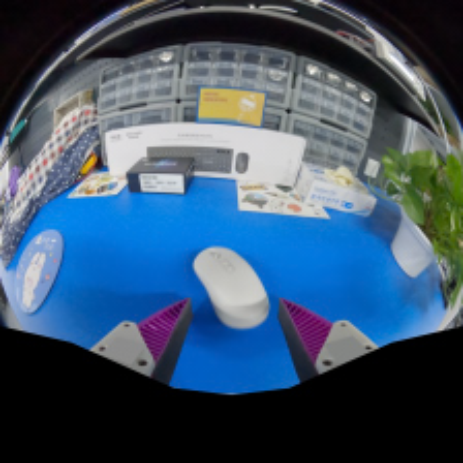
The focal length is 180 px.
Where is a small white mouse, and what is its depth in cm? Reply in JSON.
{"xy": [238, 298], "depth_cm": 18.0}
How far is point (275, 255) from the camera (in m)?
0.274
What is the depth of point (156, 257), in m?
0.246
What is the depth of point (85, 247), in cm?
23.5
